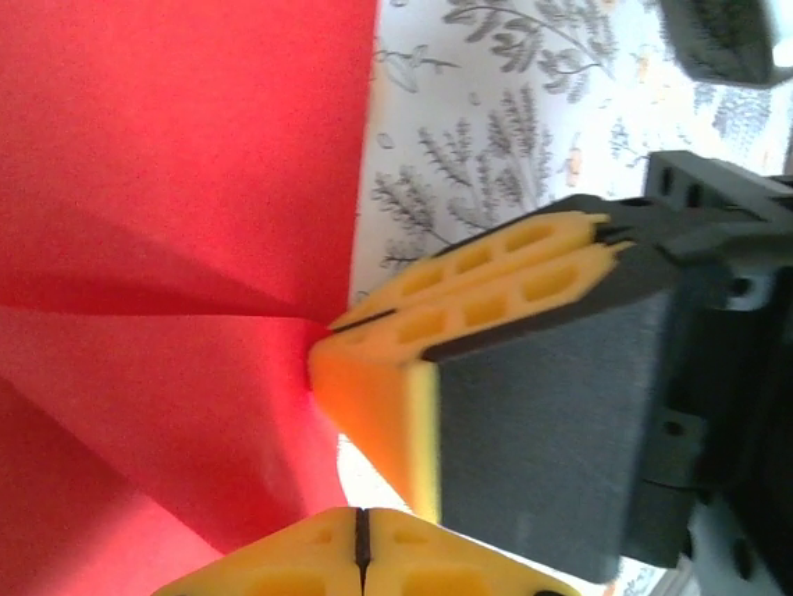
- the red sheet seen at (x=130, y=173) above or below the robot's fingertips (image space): Above.
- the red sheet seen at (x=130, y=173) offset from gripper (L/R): 0.038m left.
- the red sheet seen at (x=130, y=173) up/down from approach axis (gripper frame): 0.057m up.
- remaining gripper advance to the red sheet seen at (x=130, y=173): 0.019m.
